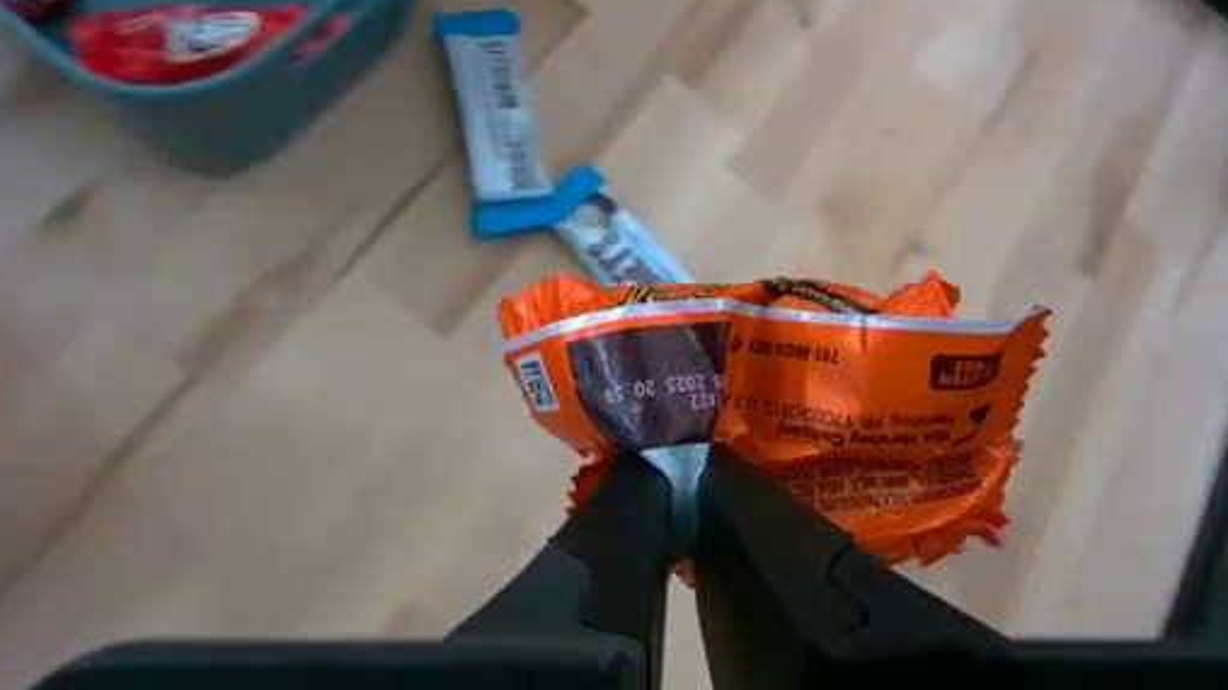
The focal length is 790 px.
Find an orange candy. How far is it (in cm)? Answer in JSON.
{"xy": [778, 403], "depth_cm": 10.5}
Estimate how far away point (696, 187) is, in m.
0.333
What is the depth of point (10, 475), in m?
0.241
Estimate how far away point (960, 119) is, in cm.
38.3
